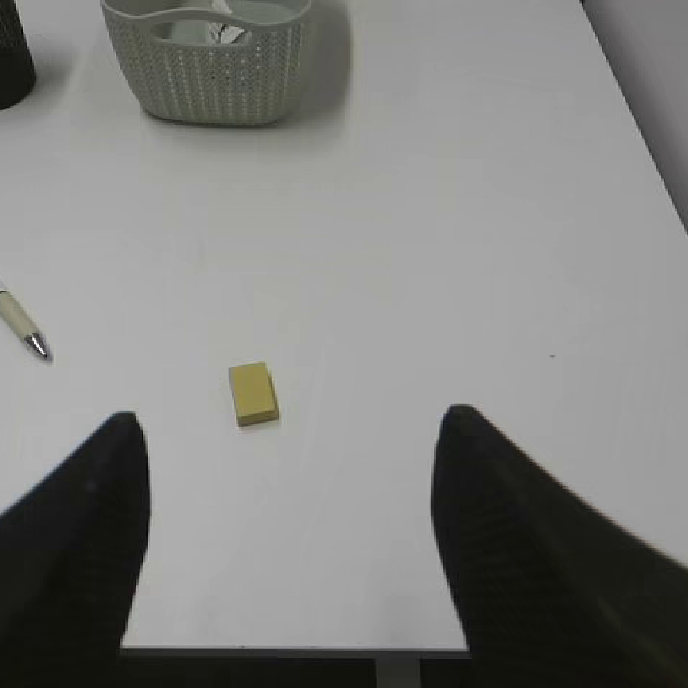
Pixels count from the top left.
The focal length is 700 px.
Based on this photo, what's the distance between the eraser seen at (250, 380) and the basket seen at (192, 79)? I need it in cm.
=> About 23.1 cm apart.
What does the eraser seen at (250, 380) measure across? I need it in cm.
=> Around 2.1 cm across.
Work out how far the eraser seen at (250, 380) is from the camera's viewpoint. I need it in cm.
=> Depth: 38.1 cm.
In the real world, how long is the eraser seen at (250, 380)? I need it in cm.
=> Somewhere around 3.3 cm.
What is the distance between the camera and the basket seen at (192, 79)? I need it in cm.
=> 48.9 cm from the camera.
